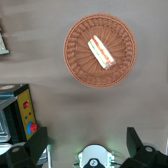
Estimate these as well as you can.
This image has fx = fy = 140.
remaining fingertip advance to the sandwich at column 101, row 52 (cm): 36.0
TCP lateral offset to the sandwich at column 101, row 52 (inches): right by 1.1
